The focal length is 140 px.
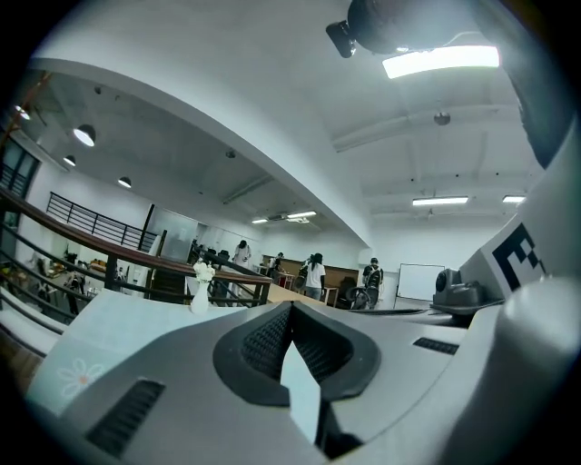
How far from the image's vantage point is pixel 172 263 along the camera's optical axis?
771mm

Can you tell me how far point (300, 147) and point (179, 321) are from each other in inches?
81.93

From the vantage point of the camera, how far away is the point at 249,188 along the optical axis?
4.437 meters

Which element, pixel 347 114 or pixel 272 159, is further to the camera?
pixel 347 114

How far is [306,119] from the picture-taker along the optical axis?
1.734 metres

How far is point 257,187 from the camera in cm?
426.2

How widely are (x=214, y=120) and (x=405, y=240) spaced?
468.4 cm

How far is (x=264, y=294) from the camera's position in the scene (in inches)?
51.17

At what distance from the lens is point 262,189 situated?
4.523 meters

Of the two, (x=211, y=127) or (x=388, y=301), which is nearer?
(x=211, y=127)

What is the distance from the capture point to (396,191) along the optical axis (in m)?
2.791

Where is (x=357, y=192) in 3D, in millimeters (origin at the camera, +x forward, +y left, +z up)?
(3028, -1642, 1031)

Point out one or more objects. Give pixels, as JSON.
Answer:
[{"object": "pale blue cloth", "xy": [100, 326]}]

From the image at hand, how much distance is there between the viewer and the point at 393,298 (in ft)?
9.833

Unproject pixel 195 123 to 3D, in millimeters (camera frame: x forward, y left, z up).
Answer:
(877, 828, 996)

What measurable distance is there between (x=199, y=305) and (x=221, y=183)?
5.033 m

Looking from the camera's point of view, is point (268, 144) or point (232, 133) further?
point (268, 144)

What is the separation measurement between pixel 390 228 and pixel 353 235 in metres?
1.636
